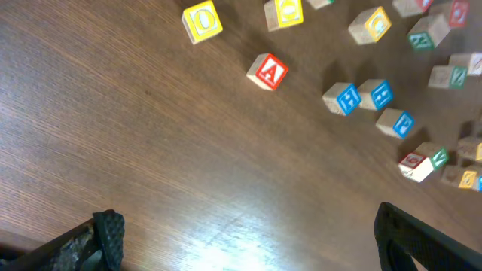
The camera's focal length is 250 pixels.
<question>Starting a slow upward pan at the bottom of the picture, which would a viewer see before the other: the cube near (375, 89) or the block near (369, 27)?</question>
<answer>the cube</answer>
<question>Discarding the one that sits higher in the picture, which of the block near (369, 27) or the cube near (375, 89) is kept?</question>
<answer>the cube</answer>
